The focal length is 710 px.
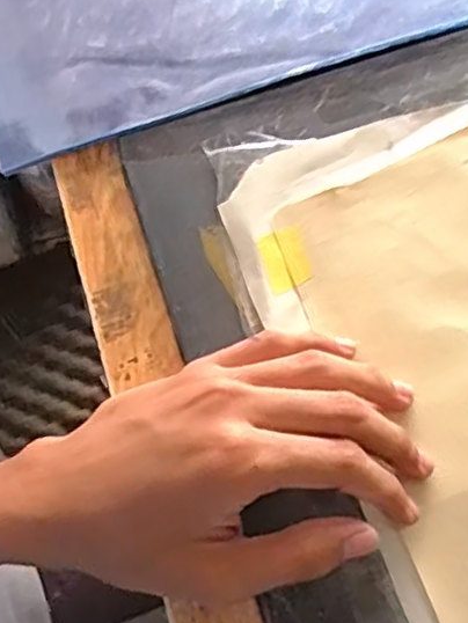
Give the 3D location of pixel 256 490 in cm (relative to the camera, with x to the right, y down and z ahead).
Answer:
(0.8, 6.2, 26.2)

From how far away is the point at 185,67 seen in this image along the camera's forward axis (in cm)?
38.3

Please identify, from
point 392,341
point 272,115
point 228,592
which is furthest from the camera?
point 272,115

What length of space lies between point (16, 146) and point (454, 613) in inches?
11.72

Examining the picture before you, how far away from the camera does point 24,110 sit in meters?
0.38

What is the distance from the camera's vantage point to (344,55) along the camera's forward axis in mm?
376

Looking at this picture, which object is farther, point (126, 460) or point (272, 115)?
point (272, 115)

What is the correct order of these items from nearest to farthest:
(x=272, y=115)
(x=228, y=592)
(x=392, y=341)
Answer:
(x=228, y=592) < (x=392, y=341) < (x=272, y=115)

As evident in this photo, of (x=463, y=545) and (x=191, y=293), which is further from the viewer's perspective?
(x=191, y=293)

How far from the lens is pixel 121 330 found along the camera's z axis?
34.0 cm

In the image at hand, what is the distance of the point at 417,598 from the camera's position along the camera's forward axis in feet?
0.95

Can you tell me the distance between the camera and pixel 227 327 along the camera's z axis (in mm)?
337

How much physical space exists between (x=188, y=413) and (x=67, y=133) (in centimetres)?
17.9

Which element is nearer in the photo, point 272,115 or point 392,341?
point 392,341

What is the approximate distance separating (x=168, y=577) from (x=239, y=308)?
0.396ft

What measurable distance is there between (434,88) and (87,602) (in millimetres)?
424

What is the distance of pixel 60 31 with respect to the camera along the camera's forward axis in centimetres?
40.0

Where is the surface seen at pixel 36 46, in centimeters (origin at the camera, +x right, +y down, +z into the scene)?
(-11.4, -15.3, 40.0)

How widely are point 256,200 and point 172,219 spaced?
43 millimetres

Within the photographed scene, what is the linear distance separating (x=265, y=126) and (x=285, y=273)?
85 millimetres

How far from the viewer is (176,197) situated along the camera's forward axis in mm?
357

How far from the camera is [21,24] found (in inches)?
16.06

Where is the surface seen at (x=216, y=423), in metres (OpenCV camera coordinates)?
(-0.006, 0.039, 0.266)
